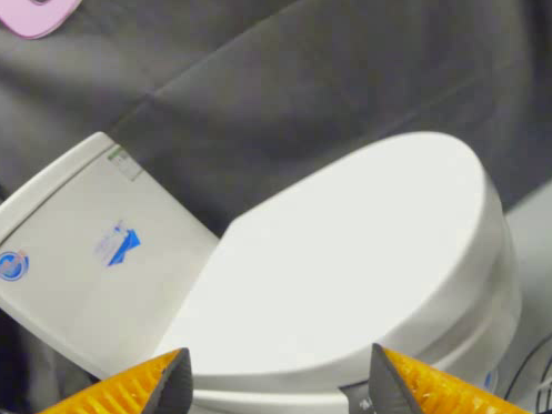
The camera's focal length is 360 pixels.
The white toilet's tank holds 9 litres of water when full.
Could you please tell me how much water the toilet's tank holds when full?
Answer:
9 litres
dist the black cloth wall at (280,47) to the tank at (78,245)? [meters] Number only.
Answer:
0.528
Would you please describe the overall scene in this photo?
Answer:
A white toilet with its lid closed appears tilted in the view, in front of a dark fabric backdrop. Two orange and dark grey gripper fingers reach in from the bottom edge, and part of a pink object shows in the top left corner.
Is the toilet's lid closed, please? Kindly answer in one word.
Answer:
Yes
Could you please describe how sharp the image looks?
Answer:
Slightly soft and grainy
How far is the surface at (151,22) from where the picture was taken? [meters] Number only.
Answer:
0.604
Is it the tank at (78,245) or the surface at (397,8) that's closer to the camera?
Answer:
tank at (78,245)
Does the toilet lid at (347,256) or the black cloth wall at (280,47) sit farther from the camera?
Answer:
black cloth wall
